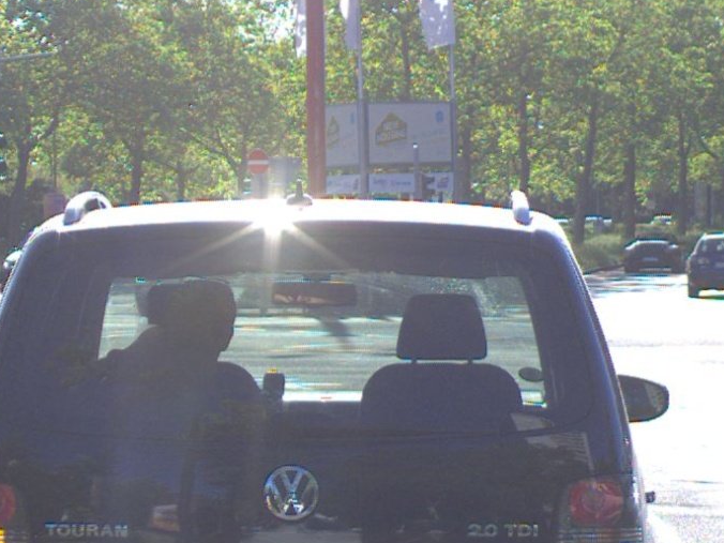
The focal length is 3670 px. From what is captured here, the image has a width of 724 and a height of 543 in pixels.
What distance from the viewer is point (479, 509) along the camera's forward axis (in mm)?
8004

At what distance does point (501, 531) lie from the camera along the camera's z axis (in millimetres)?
8081

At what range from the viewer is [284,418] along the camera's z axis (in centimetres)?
992

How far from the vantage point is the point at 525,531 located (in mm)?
8012

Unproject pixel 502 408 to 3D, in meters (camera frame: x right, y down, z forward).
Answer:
(0.31, 0.30, 8.14)

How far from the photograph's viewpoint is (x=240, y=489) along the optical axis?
8052mm

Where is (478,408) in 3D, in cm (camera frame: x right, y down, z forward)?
(26, 30, 813)

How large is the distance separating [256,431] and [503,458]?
1803 mm

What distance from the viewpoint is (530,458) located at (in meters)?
8.02

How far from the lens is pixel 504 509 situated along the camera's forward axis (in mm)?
7996

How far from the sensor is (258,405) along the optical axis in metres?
9.82

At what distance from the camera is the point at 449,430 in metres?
8.04

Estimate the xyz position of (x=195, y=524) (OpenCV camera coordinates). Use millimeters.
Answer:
(-363, 549, 8023)
